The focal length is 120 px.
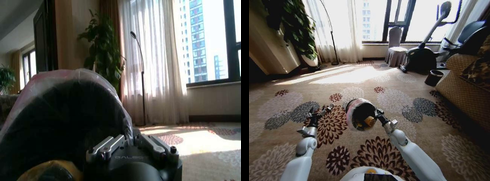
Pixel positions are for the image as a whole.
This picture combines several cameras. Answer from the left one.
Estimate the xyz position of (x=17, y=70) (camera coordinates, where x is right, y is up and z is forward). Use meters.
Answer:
(-4.162, 0.674, 4.870)

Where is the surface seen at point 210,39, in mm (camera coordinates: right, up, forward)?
(1598, 717, 2176)

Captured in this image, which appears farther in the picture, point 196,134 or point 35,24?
point 35,24

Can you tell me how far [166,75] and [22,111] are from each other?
237.7 centimetres

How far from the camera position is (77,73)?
0.729ft

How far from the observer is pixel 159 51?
2.411 m

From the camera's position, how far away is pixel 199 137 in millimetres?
1490

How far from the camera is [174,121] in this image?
2207mm

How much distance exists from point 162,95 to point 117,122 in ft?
7.486

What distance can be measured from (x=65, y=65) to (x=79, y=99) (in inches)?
91.72

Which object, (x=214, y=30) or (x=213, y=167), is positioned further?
(x=214, y=30)

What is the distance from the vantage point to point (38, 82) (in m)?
0.205

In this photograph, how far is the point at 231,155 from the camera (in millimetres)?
1039

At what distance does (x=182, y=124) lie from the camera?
207.2cm

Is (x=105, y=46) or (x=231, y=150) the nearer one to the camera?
(x=231, y=150)

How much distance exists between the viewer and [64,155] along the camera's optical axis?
214 millimetres

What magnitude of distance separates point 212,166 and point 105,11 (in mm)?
2858

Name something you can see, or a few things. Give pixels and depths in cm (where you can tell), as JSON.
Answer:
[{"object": "yellowish trash", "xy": [49, 171]}, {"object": "trash bin", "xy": [60, 120], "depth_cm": 21.2}]
